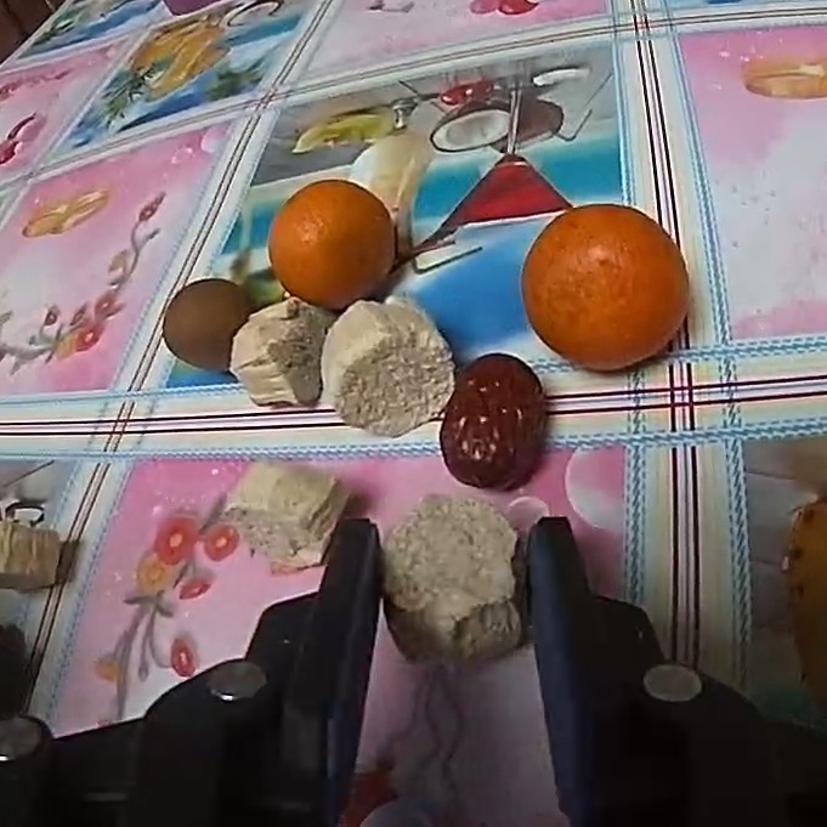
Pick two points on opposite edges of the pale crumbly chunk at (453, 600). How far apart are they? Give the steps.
Physical span ≈ 2.8 cm
Edges: (448, 496), (457, 661)
Span in pixels = √((457 - 448)² + (661 - 496)²) = 165 px
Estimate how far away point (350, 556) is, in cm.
10.8
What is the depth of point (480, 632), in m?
0.113
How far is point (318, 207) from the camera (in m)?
0.175
